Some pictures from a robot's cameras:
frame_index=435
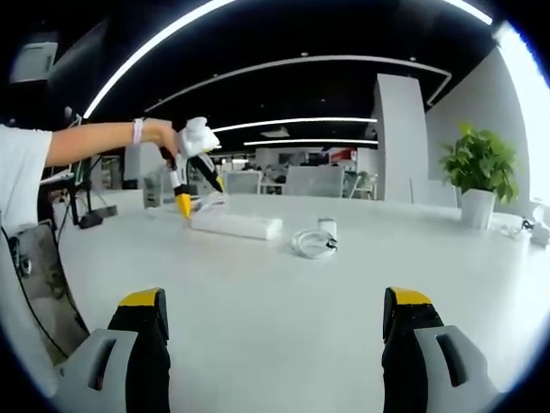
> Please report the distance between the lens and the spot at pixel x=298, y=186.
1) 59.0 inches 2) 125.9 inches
1
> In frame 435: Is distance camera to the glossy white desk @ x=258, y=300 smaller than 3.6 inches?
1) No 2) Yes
1
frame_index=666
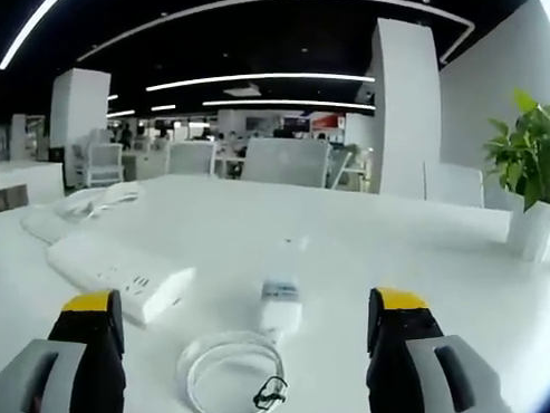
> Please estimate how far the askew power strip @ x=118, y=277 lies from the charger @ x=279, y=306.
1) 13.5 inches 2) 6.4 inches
2
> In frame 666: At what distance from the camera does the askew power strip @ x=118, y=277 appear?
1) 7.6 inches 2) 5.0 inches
1
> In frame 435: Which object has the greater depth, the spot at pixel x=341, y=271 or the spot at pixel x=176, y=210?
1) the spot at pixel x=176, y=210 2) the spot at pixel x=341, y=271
1
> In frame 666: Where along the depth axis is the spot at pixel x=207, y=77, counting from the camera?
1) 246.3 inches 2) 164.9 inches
2
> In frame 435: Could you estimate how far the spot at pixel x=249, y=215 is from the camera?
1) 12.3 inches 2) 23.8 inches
2
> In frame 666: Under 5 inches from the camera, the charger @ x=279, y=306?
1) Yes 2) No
2
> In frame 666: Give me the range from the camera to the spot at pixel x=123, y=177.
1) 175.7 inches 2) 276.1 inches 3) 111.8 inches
3
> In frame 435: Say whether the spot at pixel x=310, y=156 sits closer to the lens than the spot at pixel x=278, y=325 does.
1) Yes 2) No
2
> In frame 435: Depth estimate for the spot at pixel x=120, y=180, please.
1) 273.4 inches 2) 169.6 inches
2
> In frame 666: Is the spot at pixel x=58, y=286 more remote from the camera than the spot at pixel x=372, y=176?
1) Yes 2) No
2
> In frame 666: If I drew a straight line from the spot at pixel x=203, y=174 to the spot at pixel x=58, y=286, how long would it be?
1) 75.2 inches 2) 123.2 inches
1
